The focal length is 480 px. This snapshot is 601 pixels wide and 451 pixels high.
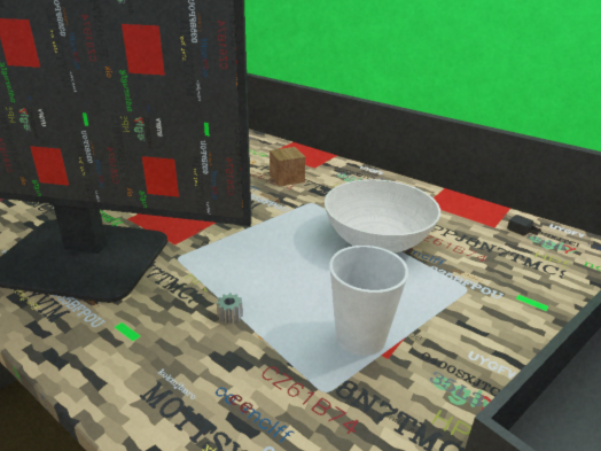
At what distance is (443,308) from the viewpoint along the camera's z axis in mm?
641

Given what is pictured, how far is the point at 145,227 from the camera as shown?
2.603ft

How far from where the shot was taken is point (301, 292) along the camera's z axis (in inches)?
26.07

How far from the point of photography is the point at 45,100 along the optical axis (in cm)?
58.4

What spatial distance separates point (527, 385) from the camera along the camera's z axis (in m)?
0.456

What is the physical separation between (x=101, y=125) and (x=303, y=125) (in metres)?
0.648

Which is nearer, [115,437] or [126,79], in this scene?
[115,437]

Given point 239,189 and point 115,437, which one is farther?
point 239,189

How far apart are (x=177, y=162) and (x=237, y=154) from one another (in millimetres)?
81

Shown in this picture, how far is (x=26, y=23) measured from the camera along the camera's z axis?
538 mm

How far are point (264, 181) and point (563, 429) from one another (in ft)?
2.083

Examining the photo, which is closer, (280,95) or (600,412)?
(600,412)

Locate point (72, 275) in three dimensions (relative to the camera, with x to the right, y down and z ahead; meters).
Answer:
(-0.314, 0.070, 0.664)

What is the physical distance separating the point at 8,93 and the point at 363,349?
1.737 feet

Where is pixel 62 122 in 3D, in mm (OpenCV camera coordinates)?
(-297, -129, 596)

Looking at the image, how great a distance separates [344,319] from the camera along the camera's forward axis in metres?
0.542

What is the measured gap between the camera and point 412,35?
8.937 feet
